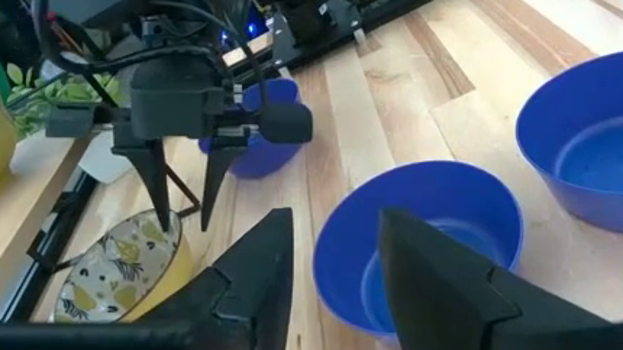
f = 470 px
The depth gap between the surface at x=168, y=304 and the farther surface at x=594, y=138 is 25.7 centimetres.
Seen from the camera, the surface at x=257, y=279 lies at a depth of 7.0 centimetres.
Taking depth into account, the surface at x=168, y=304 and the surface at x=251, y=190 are 42.1 centimetres apart.
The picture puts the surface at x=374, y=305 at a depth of 31.0 centimetres.
